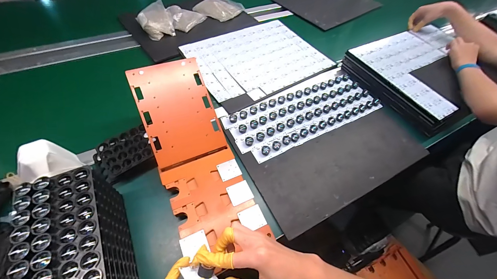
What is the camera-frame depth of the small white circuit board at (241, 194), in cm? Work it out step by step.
Edge pixels: (229, 198), (250, 188)
Physical size across the line of sight ≈ 5.0 cm
Size in the image = √((250 − 229)² + (198 − 188)²) = 23 px
Focal length ≈ 210 px
Distance = focal length × physical size ÷ size in the image = 210 × 5.0 ÷ 23 = 45.7 cm
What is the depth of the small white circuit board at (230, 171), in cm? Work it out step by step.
Edge pixels: (219, 174), (238, 166)
Physical size across the line of sight ≈ 4.9 cm
Size in the image = √((238 − 219)² + (174 − 166)²) = 21 px
Distance = focal length × physical size ÷ size in the image = 210 × 4.9 ÷ 21 = 49.0 cm
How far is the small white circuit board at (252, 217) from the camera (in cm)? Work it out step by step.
Edge pixels: (240, 223), (262, 213)
Physical size across the line of sight ≈ 4.9 cm
Size in the image = √((262 − 240)² + (223 − 213)²) = 24 px
Distance = focal length × physical size ÷ size in the image = 210 × 4.9 ÷ 24 = 42.9 cm
